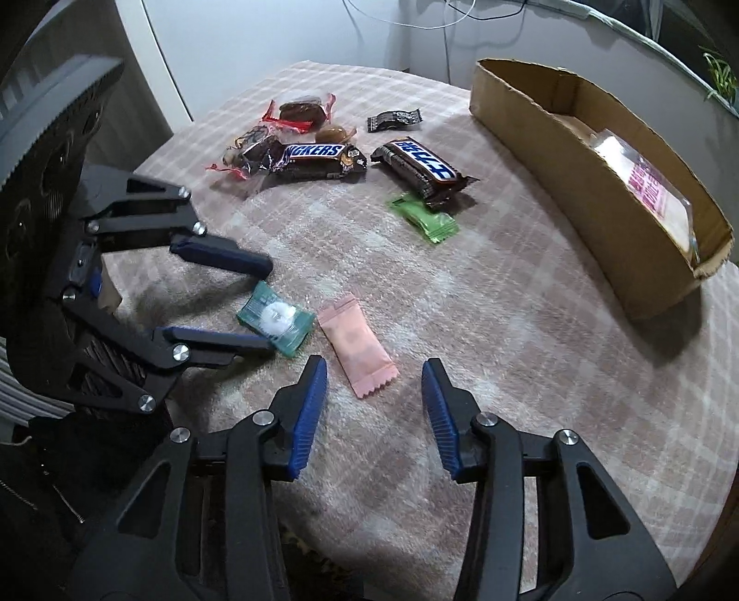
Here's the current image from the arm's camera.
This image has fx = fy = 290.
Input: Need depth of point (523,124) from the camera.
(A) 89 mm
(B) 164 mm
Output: B
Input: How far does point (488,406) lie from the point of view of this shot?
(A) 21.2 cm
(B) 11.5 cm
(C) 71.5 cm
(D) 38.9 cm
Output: B
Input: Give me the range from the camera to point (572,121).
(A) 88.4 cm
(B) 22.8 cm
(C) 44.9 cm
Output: B
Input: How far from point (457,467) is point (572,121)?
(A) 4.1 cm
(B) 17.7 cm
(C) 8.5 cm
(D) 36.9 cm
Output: D
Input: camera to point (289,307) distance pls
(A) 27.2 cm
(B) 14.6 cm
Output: B
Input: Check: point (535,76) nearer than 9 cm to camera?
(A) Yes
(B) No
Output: B
